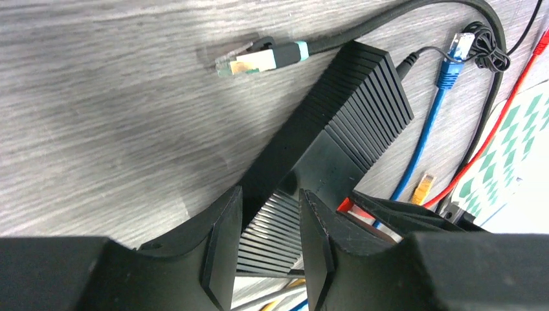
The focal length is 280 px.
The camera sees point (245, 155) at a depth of 6.1 in.
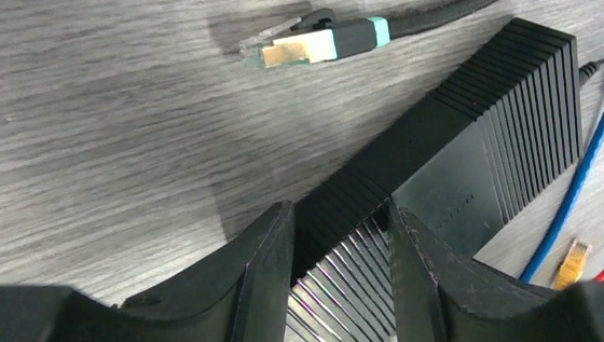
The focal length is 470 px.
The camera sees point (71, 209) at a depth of 5.0 in.
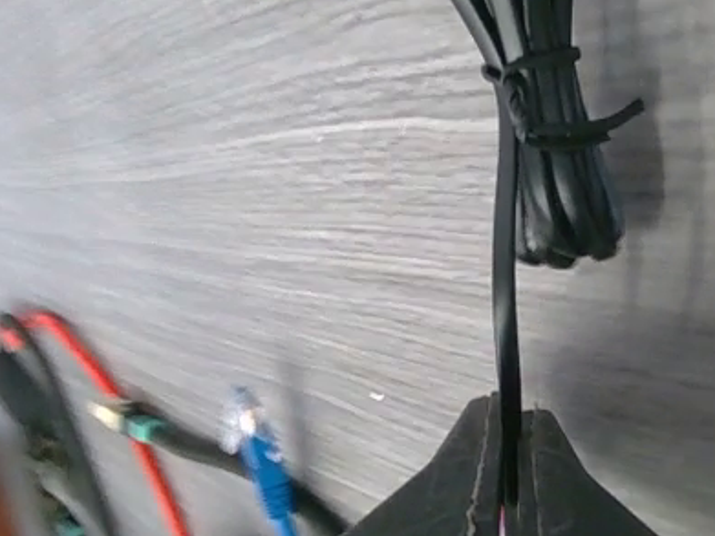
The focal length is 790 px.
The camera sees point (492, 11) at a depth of 4.5 in.
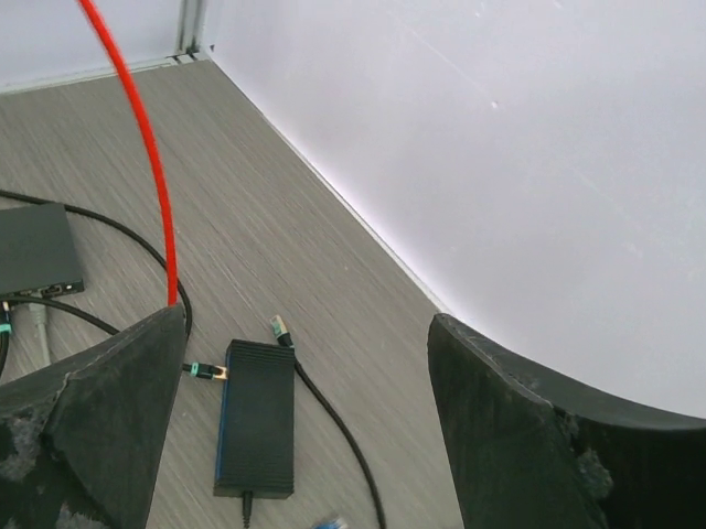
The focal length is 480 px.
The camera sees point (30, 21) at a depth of 23.2 in.
